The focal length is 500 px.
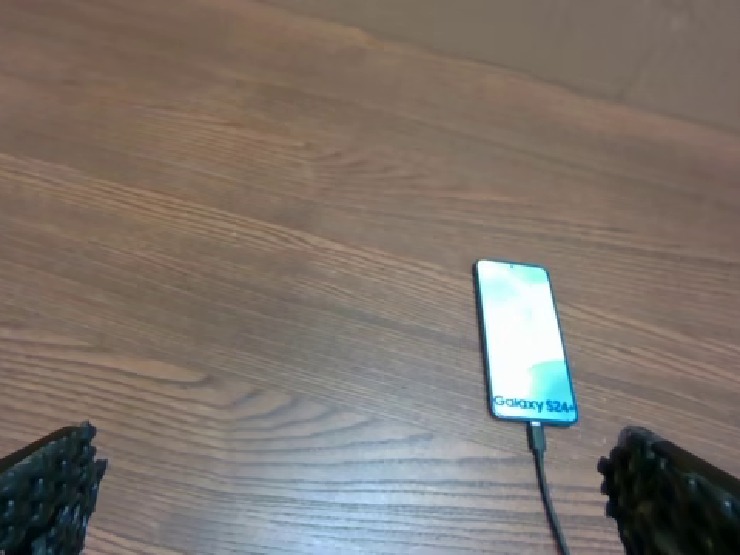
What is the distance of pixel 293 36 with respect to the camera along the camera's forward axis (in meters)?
0.654

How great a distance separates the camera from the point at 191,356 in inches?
15.29

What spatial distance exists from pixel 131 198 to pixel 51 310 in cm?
13.0

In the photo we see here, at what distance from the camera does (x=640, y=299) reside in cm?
52.4

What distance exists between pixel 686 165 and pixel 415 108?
363mm

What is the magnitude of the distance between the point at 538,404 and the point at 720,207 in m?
0.408

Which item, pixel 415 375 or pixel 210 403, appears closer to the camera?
pixel 210 403

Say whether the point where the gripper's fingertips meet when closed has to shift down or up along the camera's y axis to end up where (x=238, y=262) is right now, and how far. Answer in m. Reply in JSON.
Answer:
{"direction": "up", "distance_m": 0.047}

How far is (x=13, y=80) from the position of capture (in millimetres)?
506

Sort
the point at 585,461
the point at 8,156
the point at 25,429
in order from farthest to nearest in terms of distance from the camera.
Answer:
1. the point at 8,156
2. the point at 585,461
3. the point at 25,429

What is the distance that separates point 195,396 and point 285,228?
180 mm

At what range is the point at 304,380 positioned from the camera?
1.309 ft

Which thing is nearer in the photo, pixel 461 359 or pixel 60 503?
pixel 60 503

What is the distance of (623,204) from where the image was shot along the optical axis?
602 millimetres

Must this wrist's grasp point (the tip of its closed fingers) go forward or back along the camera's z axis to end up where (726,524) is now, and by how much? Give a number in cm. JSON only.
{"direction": "back", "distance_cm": 2.6}

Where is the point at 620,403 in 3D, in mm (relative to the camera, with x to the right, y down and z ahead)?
(219, 110, 452)

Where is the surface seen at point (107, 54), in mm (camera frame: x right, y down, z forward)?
(-306, -259, 559)

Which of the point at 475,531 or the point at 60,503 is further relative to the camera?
the point at 475,531

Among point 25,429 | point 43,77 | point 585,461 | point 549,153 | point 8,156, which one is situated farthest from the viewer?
point 549,153

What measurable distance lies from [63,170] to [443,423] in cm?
41.6

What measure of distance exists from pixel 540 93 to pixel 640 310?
340 mm

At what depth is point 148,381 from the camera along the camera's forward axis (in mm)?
370

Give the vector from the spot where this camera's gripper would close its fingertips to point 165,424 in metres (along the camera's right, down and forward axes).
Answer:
(-0.142, 0.074, 0.262)

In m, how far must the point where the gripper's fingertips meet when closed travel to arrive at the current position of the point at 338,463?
0.294

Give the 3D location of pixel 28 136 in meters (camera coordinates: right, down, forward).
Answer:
(-0.339, -0.140, 0.471)

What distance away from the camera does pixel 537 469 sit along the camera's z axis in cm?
40.0

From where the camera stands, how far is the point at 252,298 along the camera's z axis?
0.428 m
